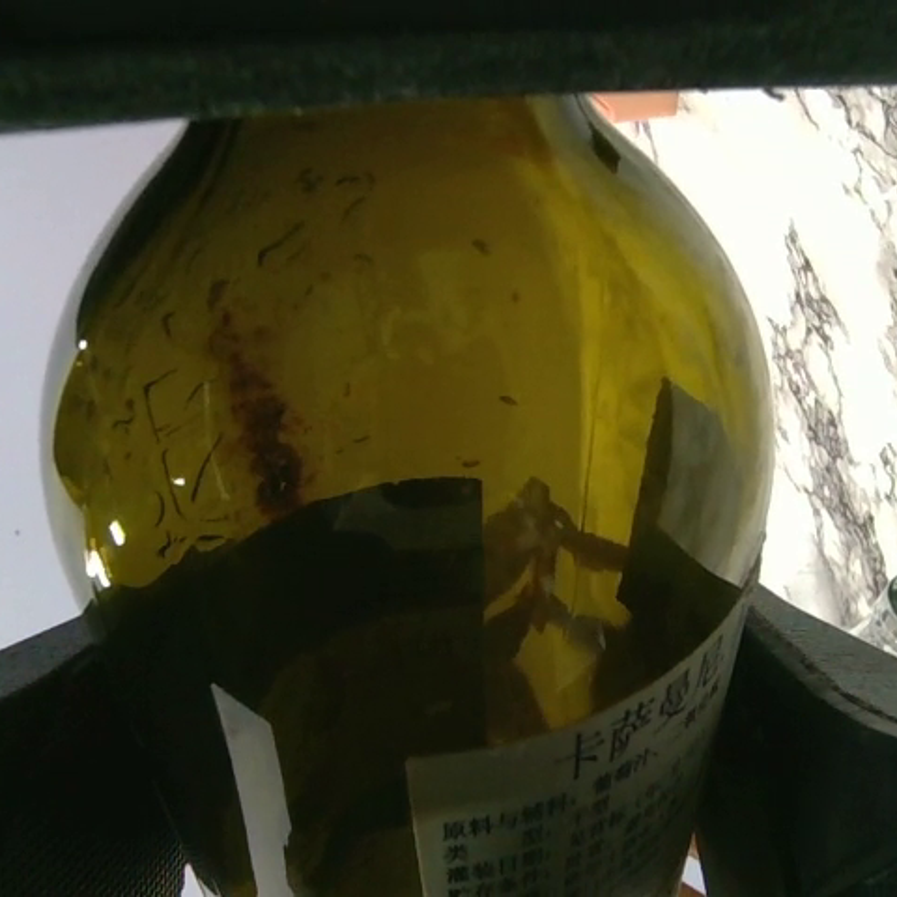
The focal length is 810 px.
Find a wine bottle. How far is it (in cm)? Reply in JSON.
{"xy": [410, 438], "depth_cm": 6.3}
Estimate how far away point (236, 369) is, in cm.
6.4
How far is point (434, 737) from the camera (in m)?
0.07
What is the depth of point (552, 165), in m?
0.07
